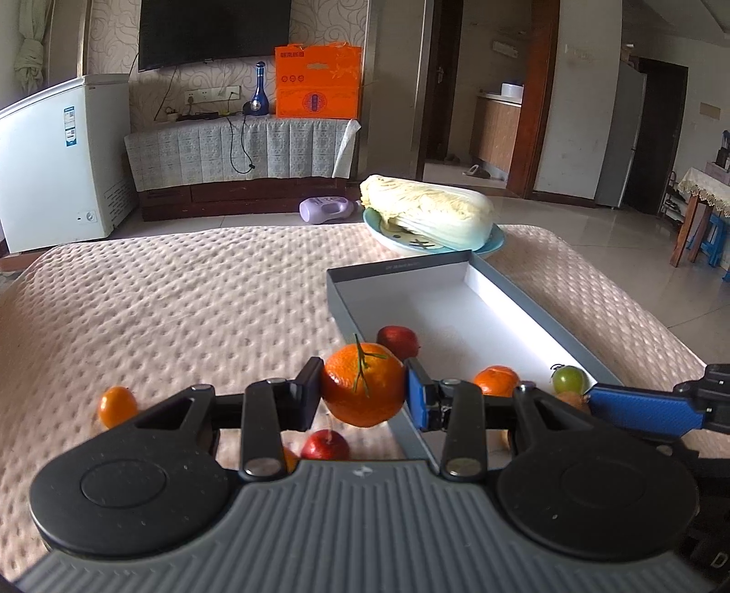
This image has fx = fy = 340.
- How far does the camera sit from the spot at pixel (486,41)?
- 107.3 inches
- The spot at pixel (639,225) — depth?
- 100.7 inches
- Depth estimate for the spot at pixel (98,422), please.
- 7.6 inches
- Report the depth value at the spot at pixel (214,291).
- 14.0 inches
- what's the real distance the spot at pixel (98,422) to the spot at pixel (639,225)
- 152.3 inches
